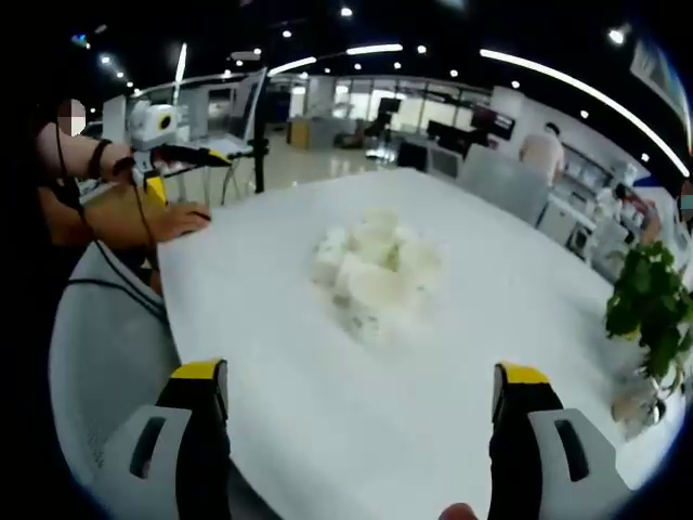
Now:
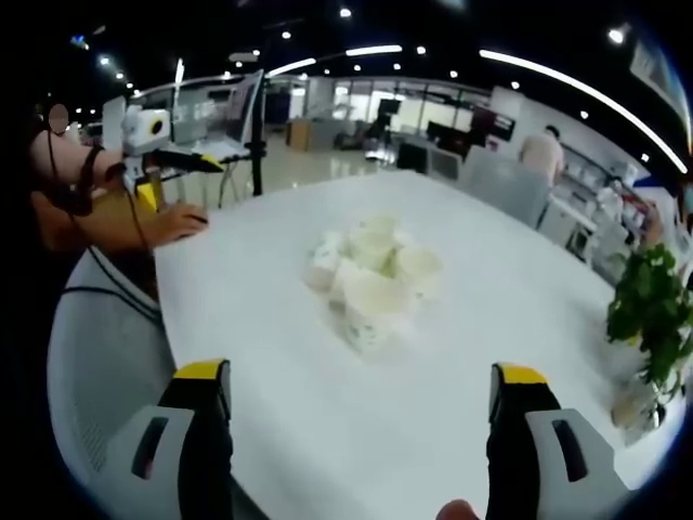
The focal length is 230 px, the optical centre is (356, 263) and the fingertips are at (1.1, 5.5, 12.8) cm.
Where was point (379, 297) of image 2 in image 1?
[382, 290]
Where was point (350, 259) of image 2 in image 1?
[353, 253]
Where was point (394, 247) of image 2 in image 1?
[396, 243]
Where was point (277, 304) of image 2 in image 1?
[281, 299]
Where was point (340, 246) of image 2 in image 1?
[344, 241]
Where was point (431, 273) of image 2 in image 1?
[433, 268]
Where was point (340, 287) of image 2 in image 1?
[344, 281]
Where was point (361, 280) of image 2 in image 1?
[364, 273]
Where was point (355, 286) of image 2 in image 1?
[359, 279]
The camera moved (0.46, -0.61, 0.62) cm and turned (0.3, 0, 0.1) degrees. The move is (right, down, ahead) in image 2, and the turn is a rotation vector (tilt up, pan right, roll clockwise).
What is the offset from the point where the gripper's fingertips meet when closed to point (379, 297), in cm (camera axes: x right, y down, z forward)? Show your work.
Match in image 1: (382, 290)
Lens distortion: small
Without the rotation = (382, 290) rotated by (-0.3, 0, -0.1) degrees = (382, 291)
Parallax in y = 291 − 297 = -6 px, too small to triangulate
Depth ≈ 26.3 cm
Right of the camera = (x − centre x) × depth ÷ focal length = (379 − 356) × 26.3 ÷ 230 = 2.6 cm
Down from the camera = (y − centre y) × depth ÷ focal length = (297 − 263) × 26.3 ÷ 230 = 3.9 cm
From the fingertips = (right, down, depth) − fingertips = (2.6, 3.9, 26.3) − (1.1, 5.5, 12.8) = (1.5, -1.6, 13.5) cm
Is that point where the fingertips would close? no
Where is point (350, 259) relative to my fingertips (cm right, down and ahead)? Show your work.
Match in image 1: (353, 253)
Lens distortion: small
Without the rotation = (353, 253) rotated by (-0.3, 0, -0.1) degrees = (353, 254)
Parallax in y = 254 − 259 = -5 px, too small to triangulate
Depth ≈ 34.3 cm
Right of the camera = (x − centre x) × depth ÷ focal length = (350 − 356) × 34.3 ÷ 230 = -0.9 cm
Down from the camera = (y − centre y) × depth ÷ focal length = (259 − 263) × 34.3 ÷ 230 = -0.6 cm
From the fingertips = (right, down, depth) − fingertips = (-0.9, -0.6, 34.3) − (1.1, 5.5, 12.8) = (-2.0, -6.1, 21.5) cm
Is that point where the fingertips would close? no
